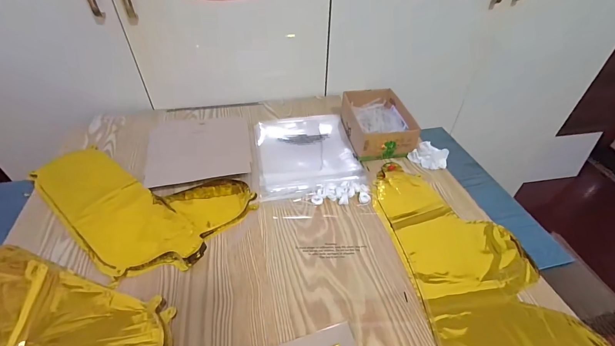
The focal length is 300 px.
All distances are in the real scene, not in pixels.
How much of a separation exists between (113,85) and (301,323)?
1423 millimetres

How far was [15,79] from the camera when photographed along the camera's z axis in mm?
1012

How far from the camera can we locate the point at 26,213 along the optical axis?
0.530 metres

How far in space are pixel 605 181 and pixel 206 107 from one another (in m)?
2.345

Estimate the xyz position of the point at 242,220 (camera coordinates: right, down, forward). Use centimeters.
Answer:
(-11.3, 8.2, 53.0)

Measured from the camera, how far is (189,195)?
0.577m

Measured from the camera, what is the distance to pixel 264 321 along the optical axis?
403 mm

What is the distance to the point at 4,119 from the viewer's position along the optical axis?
3.127ft

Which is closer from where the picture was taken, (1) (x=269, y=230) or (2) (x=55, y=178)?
(1) (x=269, y=230)

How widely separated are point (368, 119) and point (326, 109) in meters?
0.149

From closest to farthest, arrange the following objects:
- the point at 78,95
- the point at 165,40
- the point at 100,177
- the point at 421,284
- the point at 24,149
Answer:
the point at 421,284, the point at 100,177, the point at 165,40, the point at 24,149, the point at 78,95

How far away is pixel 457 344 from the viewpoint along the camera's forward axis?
387 mm

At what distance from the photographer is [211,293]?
432mm

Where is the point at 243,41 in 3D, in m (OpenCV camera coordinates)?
(-0.157, -0.324, 0.745)

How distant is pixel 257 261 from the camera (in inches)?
18.51

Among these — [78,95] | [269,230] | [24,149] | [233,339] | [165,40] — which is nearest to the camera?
[233,339]

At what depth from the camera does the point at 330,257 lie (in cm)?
47.6

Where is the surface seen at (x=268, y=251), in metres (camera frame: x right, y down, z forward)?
(-0.063, 0.125, 0.484)

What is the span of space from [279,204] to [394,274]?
229 millimetres

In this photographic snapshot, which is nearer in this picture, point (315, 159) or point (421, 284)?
point (421, 284)

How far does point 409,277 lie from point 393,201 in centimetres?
15.2

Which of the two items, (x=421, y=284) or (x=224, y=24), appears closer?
(x=421, y=284)

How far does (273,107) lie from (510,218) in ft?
1.995
